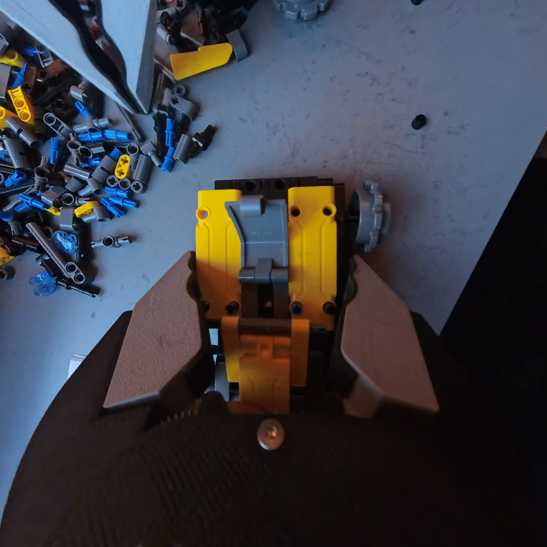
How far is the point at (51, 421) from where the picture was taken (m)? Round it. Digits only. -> 0.06
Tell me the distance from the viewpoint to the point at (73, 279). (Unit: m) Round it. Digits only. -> 0.14
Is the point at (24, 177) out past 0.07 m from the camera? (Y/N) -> Y
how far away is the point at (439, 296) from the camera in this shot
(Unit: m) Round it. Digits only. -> 0.15
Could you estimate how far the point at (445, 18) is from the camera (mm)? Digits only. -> 148
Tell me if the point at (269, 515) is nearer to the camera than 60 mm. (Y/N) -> Y
